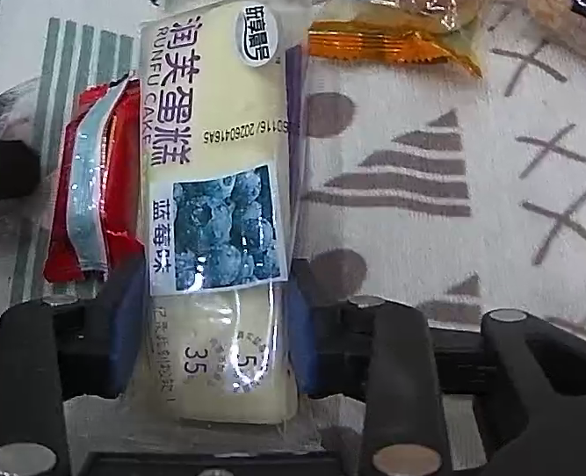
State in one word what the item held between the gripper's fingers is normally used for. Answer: Eating
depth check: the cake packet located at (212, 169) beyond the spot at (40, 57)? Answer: no
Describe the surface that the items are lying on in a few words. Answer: A light, patterned fabric.
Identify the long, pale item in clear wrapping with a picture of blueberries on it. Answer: It is a packaged blueberry-flavoured cake.
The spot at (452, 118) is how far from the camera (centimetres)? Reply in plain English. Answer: The spot at (452, 118) appears at a camera distance of 17.0 centimetres.
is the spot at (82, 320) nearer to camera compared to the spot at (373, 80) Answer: yes
